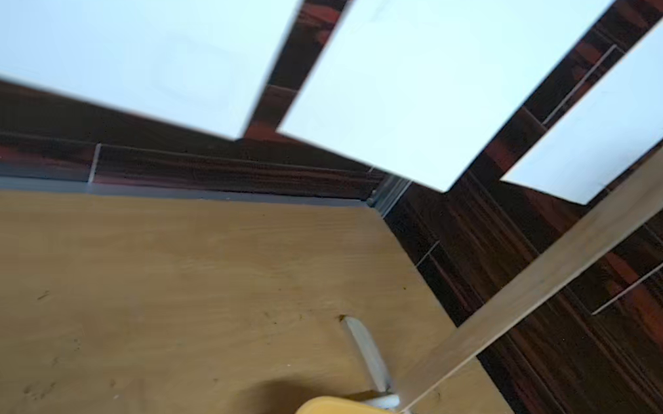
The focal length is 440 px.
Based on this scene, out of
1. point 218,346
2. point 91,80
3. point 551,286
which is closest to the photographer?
point 91,80

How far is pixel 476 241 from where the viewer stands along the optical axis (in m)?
0.71

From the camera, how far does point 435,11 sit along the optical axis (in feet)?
0.50

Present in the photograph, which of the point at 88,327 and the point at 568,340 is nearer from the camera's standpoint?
the point at 88,327

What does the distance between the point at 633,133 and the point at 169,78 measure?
0.24m

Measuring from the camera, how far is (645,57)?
219 millimetres

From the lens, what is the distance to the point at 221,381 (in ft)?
1.30

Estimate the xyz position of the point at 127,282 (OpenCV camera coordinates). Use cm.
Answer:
(-20.5, 7.1, 42.0)

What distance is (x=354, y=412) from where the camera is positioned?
0.38m

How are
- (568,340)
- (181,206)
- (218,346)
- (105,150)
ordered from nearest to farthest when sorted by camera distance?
(218,346)
(105,150)
(181,206)
(568,340)

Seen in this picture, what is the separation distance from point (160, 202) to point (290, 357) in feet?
0.77

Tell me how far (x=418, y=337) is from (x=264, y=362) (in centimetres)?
25.1

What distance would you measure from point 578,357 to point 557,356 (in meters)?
0.02

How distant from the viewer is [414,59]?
162 millimetres

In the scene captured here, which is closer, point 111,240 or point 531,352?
point 111,240

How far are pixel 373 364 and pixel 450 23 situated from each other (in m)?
0.41

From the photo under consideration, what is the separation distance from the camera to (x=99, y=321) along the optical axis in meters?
0.37

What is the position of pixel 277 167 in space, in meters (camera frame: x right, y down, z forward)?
(-0.080, -0.050, 0.654)

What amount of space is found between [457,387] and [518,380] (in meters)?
0.13

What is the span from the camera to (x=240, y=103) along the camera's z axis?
13.9 cm

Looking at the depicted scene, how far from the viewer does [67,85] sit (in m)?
0.12

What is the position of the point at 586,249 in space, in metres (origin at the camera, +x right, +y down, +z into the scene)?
(0.186, 0.033, 0.345)

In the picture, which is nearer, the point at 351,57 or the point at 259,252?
the point at 351,57
